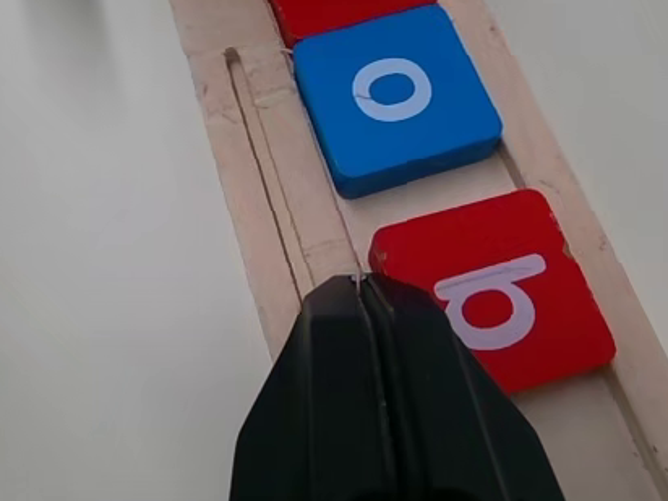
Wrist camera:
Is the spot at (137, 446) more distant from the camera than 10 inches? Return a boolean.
False
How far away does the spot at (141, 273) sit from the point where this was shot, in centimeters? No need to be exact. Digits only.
12
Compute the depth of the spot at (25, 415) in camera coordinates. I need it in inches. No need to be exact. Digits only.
4
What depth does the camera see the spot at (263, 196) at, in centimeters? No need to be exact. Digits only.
12
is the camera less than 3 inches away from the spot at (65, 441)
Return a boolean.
False
